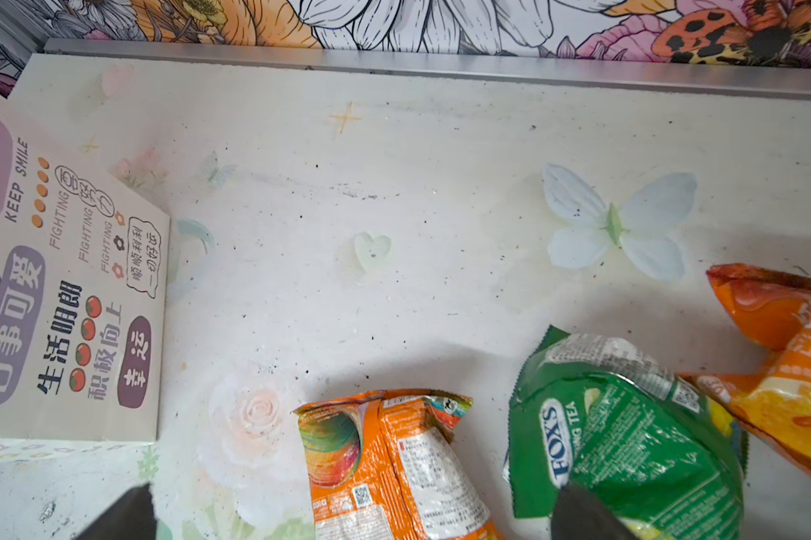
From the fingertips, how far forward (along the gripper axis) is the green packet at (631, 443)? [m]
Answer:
0.100 m.
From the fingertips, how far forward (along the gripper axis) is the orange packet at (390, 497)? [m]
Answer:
0.122 m.
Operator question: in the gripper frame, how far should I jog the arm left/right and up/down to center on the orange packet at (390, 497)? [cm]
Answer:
2.6 cm to the right, 16.0 cm down.
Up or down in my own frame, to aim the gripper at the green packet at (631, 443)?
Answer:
Down.
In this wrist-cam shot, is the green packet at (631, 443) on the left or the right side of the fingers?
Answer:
Right.
